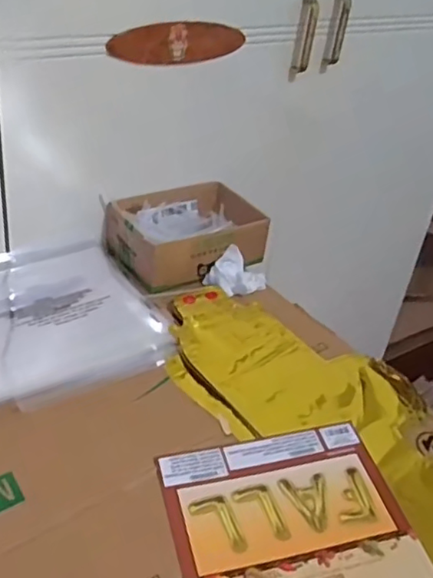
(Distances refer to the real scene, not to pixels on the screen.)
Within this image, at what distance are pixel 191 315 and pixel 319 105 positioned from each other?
82.3 cm

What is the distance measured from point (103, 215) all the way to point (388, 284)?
2.944 ft

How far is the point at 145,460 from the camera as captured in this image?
53.8 cm

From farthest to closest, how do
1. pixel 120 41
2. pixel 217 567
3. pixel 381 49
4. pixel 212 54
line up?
pixel 381 49, pixel 212 54, pixel 120 41, pixel 217 567

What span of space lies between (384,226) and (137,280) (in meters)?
0.834

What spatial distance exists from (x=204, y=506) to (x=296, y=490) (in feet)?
0.267

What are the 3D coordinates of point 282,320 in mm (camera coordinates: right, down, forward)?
(80, 37, 731)

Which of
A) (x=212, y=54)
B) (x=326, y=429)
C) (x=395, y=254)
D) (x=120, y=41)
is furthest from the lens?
(x=395, y=254)

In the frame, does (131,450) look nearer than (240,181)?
Yes

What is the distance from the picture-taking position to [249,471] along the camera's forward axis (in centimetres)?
54.0

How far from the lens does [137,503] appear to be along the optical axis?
502 millimetres

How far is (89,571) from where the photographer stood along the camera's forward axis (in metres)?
0.457

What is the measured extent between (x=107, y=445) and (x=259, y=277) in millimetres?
320

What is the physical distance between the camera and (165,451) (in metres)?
0.549

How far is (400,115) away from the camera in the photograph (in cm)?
123.5

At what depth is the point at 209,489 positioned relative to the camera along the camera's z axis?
0.523m

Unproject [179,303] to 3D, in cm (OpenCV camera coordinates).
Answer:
(-4.4, 1.6, 70.4)

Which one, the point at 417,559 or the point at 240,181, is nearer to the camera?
the point at 417,559

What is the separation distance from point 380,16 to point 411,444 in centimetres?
90.6

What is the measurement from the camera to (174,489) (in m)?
0.520

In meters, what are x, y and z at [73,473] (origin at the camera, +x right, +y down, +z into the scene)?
(-0.122, 0.156, 0.515)

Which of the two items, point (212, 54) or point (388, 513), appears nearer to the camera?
point (388, 513)

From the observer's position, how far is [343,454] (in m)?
0.562
